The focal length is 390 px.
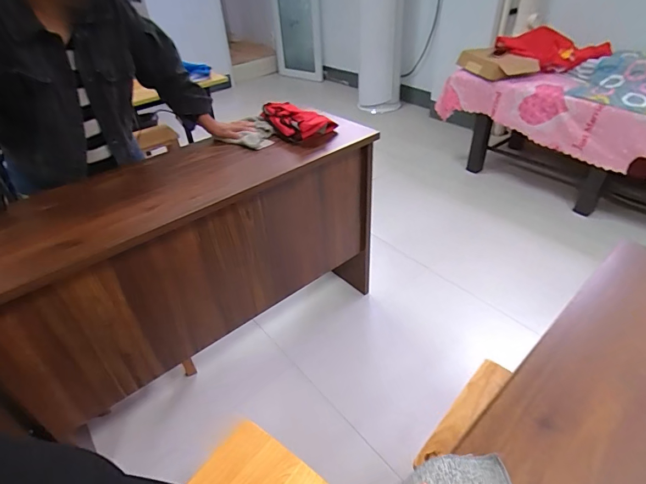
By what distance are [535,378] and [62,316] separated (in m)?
0.987

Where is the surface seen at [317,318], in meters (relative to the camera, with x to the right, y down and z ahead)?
(-0.024, 0.320, 1.652)

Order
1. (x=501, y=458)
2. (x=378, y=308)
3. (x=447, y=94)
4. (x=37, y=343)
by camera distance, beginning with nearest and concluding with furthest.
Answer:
(x=501, y=458) → (x=37, y=343) → (x=378, y=308) → (x=447, y=94)

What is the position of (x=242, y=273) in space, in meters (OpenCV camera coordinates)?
(-0.252, 0.097, 1.232)

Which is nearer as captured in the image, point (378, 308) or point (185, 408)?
point (185, 408)

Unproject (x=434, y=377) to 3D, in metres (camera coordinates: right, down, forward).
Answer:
(0.475, 0.578, 1.679)

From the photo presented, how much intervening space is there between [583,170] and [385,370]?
1520 mm

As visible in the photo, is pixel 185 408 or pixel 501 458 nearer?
pixel 501 458

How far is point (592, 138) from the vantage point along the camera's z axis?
180.8cm

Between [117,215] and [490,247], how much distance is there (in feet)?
6.086

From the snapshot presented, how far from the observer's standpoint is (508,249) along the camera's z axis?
7.047ft

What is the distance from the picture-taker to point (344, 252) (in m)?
1.429

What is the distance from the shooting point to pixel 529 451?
48.7cm

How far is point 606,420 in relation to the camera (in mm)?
508

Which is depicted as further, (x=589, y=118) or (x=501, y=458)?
(x=589, y=118)

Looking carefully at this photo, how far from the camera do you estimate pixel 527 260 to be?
209.6cm

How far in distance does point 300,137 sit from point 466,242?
1.347 meters

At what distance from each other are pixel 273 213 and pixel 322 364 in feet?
2.866

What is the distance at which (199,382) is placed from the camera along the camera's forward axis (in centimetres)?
140.8

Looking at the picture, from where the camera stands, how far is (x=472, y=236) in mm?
2203

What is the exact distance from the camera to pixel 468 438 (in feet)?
1.640

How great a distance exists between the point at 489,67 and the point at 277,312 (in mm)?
1657

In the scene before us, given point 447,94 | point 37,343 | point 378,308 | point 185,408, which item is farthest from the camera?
point 447,94
